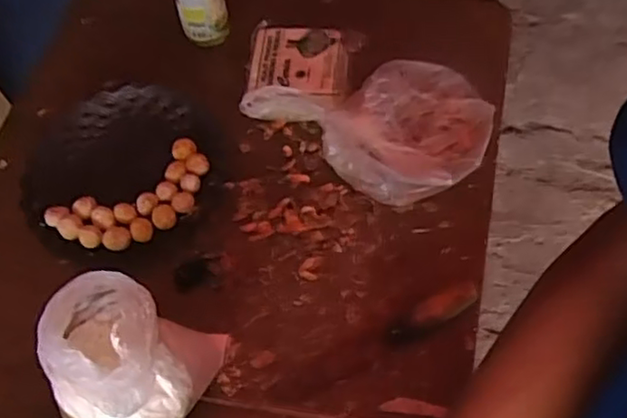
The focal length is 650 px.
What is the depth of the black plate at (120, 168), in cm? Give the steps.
Endpoints: (22, 173), (226, 172)
True size ~ 23.5 cm
Apparent size = sqrt((226 - 22)**2 + (173 - 172)**2) = 204 px
Distance = focal length * true size / apparent size = 650 * 23.5 / 204 = 74.9 cm
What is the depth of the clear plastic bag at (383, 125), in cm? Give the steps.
Endpoints: (245, 115), (457, 72)
True size ~ 25.0 cm
Apparent size = sqrt((457 - 245)**2 + (115 - 72)**2) = 216 px
Distance = focal length * true size / apparent size = 650 * 25.0 / 216 = 75.2 cm
